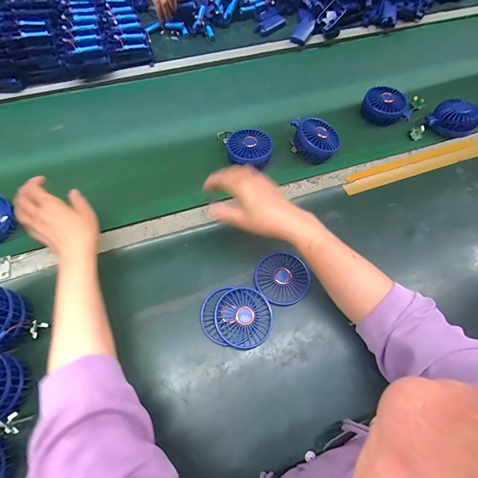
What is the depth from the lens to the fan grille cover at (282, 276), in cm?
46.8
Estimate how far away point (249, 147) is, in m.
0.55
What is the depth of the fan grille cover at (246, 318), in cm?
43.5
